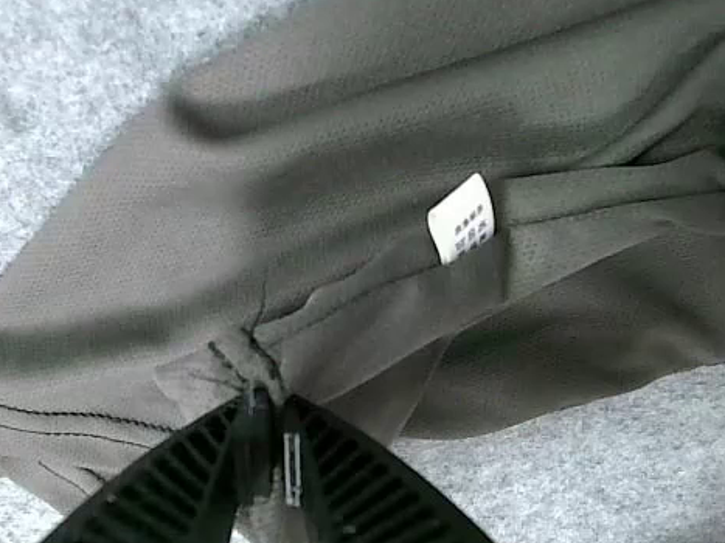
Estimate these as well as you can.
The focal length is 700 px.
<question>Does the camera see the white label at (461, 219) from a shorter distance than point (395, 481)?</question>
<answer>no</answer>
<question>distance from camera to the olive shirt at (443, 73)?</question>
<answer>15.8 centimetres</answer>
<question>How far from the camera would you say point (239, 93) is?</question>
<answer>16.4 centimetres</answer>
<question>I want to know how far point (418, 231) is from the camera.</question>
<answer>17.3 centimetres</answer>
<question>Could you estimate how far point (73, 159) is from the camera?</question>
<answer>17.6 centimetres</answer>
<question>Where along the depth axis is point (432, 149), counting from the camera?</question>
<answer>16.4 centimetres</answer>
